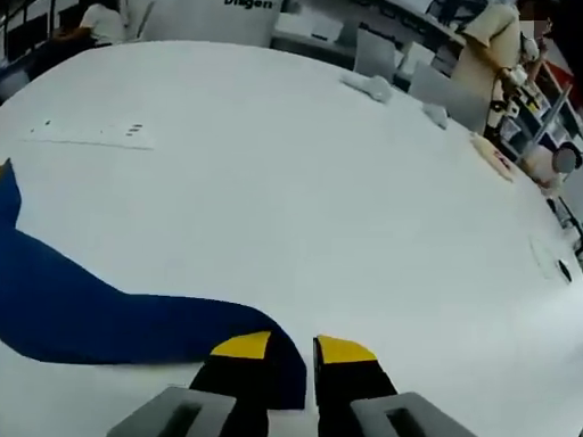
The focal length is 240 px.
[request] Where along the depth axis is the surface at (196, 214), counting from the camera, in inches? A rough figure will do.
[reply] Looks like 7 inches.
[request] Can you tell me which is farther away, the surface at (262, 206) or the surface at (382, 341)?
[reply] I'd go with the surface at (262, 206).
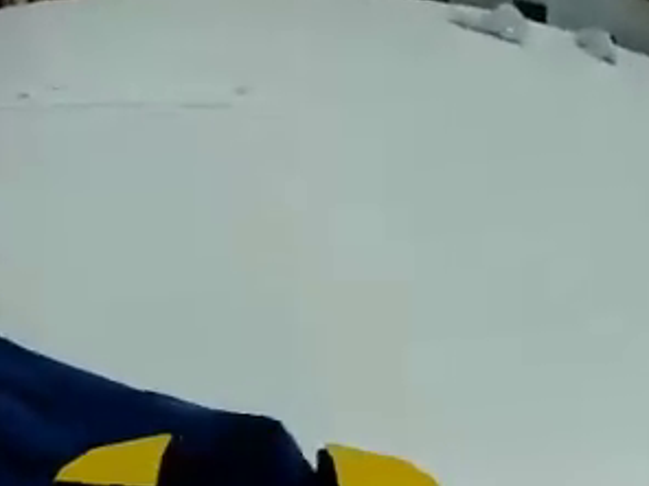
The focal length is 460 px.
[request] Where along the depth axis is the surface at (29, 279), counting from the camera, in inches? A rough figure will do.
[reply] Looks like 8 inches.
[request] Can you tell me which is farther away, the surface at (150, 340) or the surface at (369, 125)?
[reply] I'd go with the surface at (369, 125).
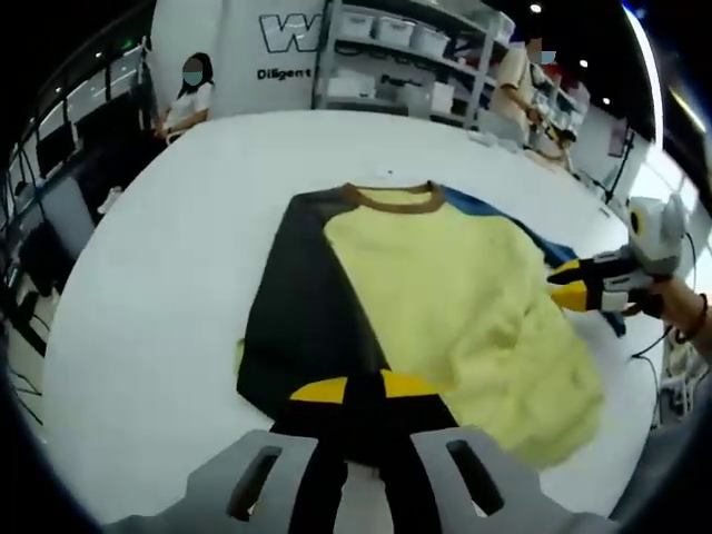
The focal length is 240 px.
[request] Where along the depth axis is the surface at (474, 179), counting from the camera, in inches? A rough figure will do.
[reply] Looks like 16 inches.
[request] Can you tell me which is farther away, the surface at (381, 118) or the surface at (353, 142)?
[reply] I'd go with the surface at (381, 118).
